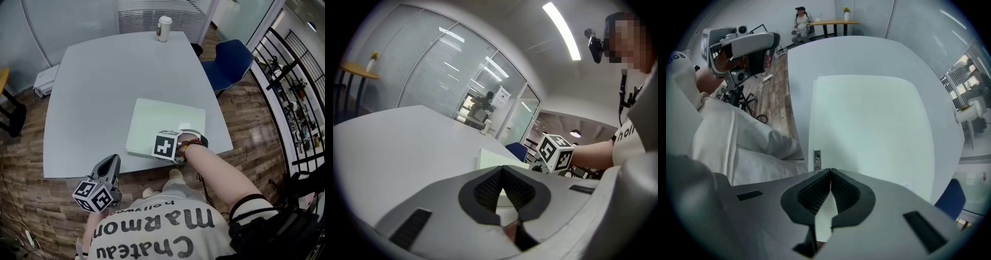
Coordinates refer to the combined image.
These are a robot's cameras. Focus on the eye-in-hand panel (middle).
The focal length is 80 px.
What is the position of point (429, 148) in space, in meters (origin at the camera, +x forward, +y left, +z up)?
(0.221, 0.252, -0.074)

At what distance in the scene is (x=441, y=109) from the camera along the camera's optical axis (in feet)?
3.740

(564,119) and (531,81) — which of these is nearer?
(531,81)

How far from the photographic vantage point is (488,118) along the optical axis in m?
1.649

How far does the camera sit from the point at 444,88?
1052 millimetres

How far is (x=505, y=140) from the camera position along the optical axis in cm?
214.4

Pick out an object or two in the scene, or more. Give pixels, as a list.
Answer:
- folder [496,158]

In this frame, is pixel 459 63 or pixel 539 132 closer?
pixel 459 63

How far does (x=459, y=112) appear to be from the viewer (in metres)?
1.308

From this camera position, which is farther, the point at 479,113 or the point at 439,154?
the point at 479,113

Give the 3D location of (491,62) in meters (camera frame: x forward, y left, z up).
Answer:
(1.272, 0.141, 1.333)

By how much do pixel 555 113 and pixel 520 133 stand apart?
141.6 centimetres

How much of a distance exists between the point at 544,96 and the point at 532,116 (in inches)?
39.60

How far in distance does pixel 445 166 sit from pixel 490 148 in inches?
16.09

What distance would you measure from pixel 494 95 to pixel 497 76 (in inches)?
16.11

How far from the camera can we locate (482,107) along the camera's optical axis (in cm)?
150.3

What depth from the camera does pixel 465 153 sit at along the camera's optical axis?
346 millimetres

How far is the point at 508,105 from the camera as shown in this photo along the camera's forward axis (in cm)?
179.2
